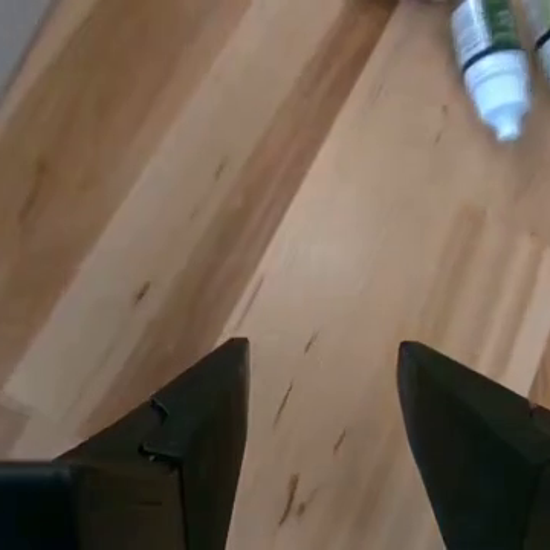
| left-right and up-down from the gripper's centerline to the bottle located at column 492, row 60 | 2.1 inches right / 2.7 inches up |
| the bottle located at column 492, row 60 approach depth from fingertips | 2.9 inches |
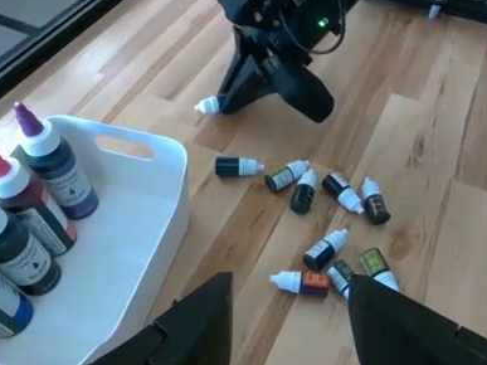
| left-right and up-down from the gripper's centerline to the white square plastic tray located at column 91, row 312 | 5.9 inches left / 4.9 inches down |
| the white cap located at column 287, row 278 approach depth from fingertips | 8.1 inches |
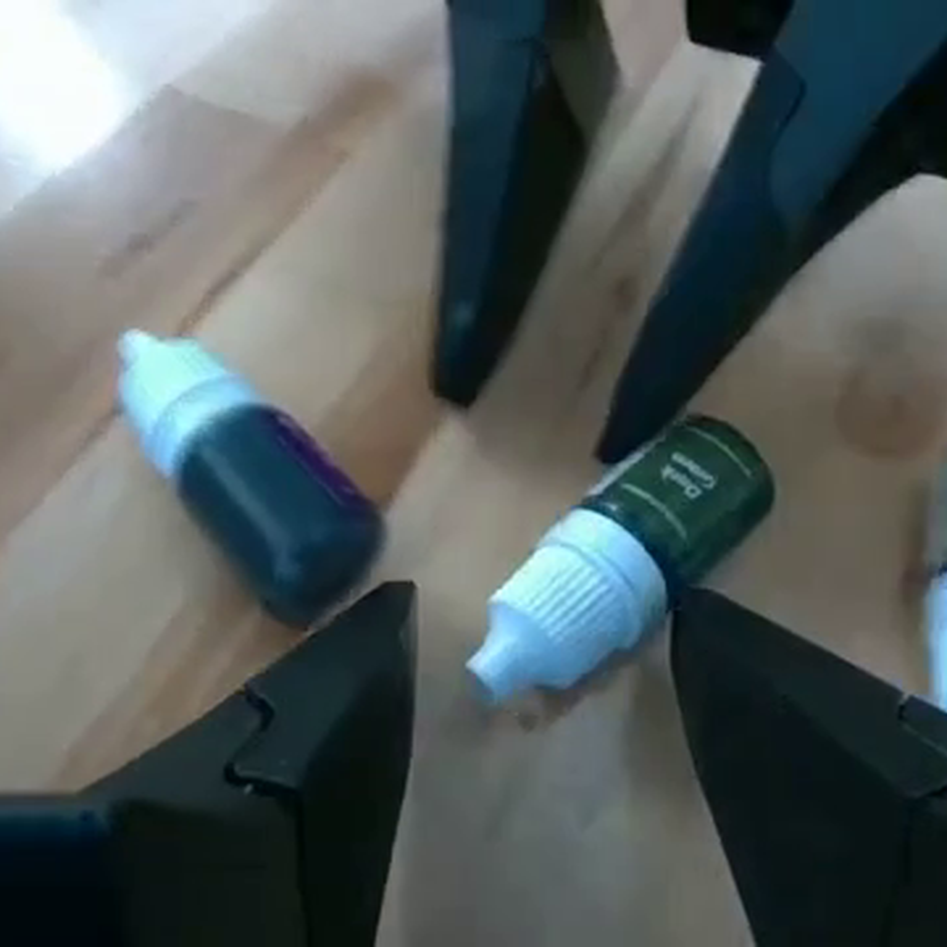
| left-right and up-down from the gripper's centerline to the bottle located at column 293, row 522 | 1.3 inches left / 0.5 inches up |
